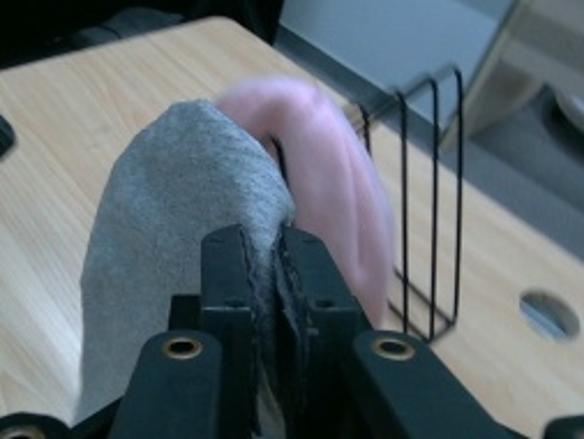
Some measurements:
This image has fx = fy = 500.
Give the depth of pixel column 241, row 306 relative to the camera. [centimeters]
7.7

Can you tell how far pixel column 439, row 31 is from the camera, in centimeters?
149.2

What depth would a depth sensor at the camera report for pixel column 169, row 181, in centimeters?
12.3

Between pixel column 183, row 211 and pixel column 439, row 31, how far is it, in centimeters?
153.1

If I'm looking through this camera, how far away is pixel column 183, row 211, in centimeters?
11.9

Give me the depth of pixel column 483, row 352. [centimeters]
41.0

